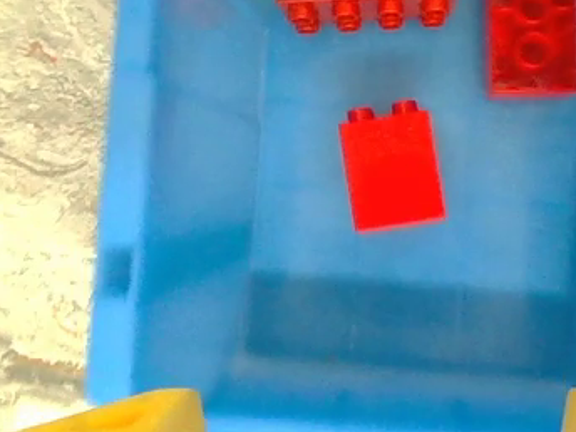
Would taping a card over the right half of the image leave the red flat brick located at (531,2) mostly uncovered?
no
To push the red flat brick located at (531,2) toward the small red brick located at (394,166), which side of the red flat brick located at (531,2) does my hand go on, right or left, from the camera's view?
right
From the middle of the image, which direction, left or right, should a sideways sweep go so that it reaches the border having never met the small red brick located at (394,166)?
left
